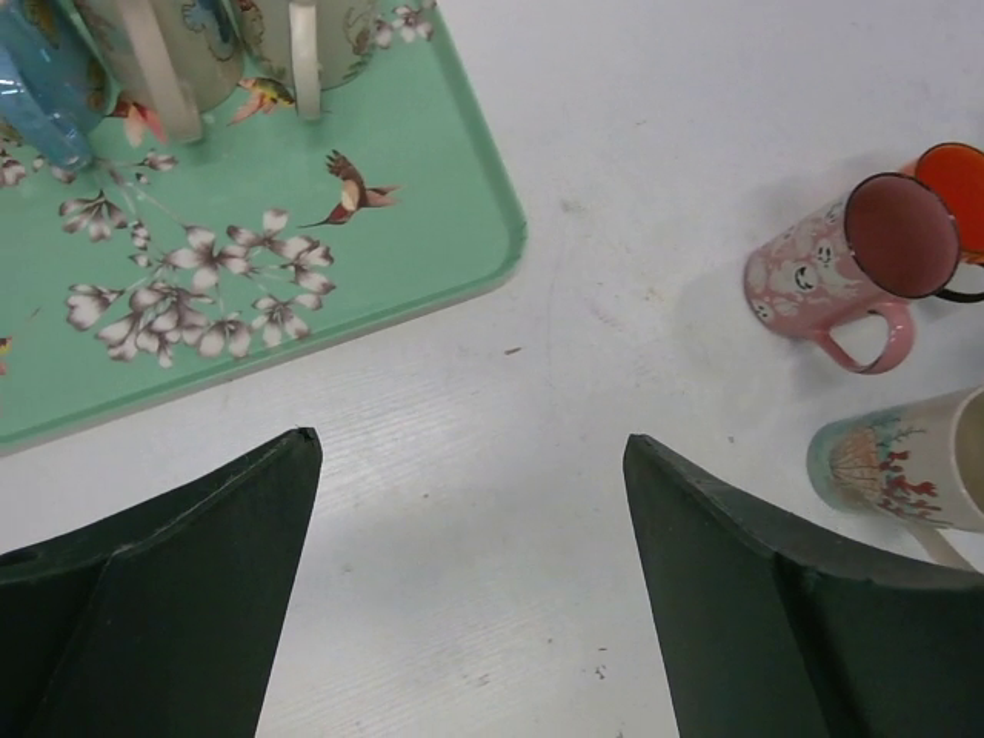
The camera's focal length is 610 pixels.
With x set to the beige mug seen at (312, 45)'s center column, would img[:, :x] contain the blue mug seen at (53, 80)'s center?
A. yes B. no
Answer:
A
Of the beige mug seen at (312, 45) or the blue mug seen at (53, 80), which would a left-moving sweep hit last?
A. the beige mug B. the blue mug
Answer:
B
